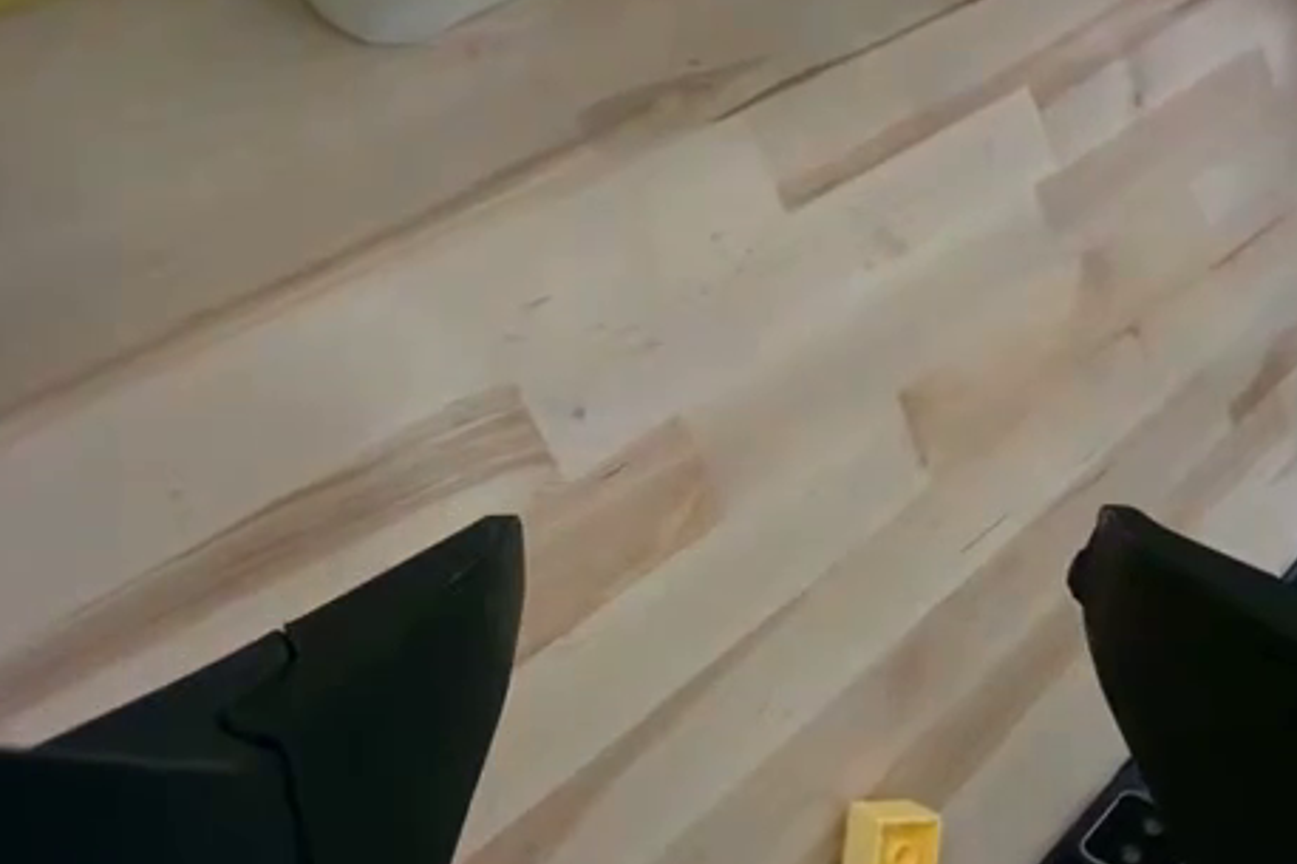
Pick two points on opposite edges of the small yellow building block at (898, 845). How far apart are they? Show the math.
True size: about 3.6 cm
Endpoints: (845, 845), (938, 845)
Size in the image = 938 - 845 = 93 px
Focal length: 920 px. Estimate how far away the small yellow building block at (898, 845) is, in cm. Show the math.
Depth = focal length * true size / size in the image = 920 * 3.6 / 93 = 35.6 cm
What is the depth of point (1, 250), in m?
0.237
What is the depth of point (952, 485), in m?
0.400
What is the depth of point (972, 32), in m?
0.411
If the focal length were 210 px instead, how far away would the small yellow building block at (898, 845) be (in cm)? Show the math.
Depth = focal length * true size / size in the image = 210 * 3.6 / 93 = 8.1 cm
